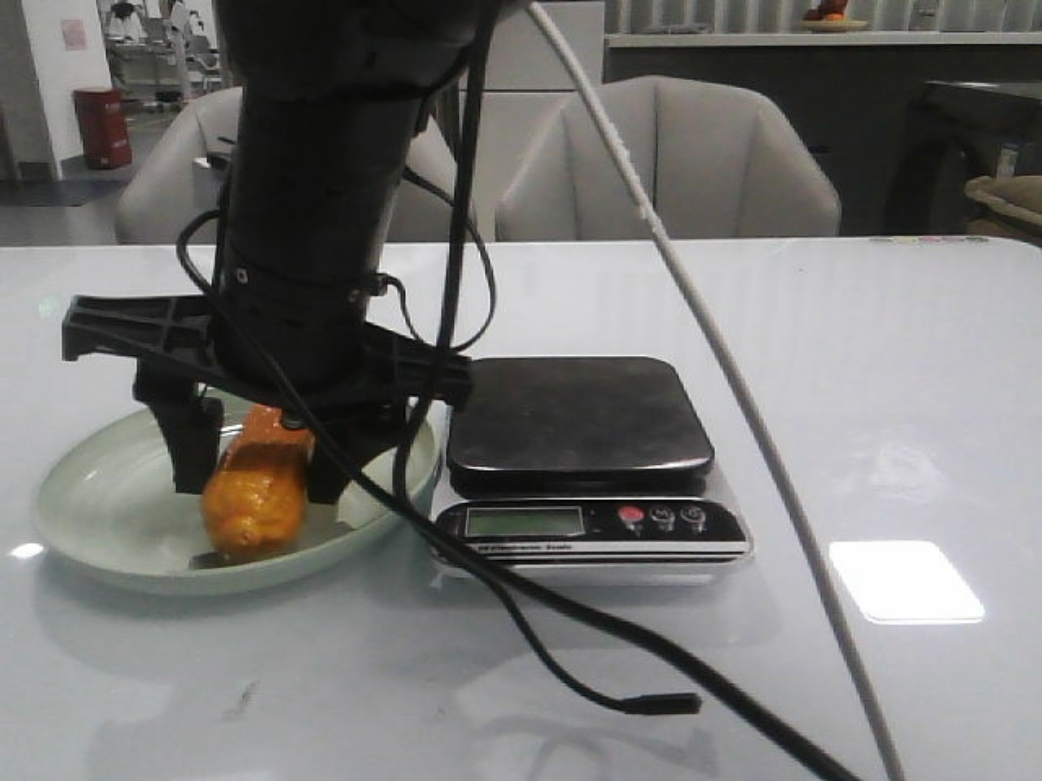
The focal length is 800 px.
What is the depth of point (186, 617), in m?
0.355
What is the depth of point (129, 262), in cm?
90.0
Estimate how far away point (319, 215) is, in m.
0.265
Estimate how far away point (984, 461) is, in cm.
47.7
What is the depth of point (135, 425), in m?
0.465
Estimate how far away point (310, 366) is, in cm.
30.8
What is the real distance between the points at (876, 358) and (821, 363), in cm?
4.8
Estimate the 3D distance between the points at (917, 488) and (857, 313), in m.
0.320
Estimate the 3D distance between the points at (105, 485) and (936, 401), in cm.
52.7
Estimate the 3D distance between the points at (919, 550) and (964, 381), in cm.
23.8
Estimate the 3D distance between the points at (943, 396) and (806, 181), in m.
0.639
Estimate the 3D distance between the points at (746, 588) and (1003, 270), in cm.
66.8
